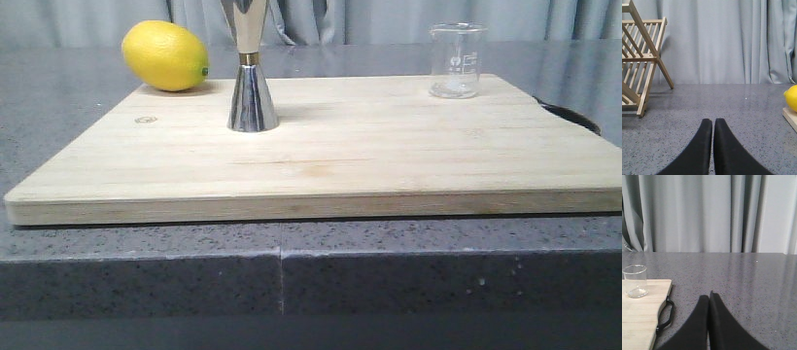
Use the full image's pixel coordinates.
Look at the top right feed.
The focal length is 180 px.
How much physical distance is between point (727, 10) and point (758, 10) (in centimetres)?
11.7

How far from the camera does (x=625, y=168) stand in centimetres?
28.0

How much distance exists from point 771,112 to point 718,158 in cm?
40.6

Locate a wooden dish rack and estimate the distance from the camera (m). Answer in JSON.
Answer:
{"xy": [626, 62], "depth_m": 0.549}

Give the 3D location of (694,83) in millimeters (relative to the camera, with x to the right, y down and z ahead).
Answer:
(-69, -19, 800)

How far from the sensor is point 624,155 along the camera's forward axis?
1.031ft

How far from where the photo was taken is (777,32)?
2.258 feet

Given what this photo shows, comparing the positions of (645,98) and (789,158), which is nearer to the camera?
(789,158)

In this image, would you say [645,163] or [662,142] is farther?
[662,142]

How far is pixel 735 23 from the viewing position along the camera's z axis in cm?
71.6

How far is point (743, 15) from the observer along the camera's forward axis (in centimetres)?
72.5

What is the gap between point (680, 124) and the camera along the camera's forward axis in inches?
16.49

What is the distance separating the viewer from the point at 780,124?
0.398 metres

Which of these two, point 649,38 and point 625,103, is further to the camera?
point 649,38

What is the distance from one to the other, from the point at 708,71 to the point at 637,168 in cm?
55.4

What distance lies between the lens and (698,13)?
0.734 m

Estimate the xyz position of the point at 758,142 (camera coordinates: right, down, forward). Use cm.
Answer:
(9.0, 10.0, 33.5)

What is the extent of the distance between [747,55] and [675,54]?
308 mm
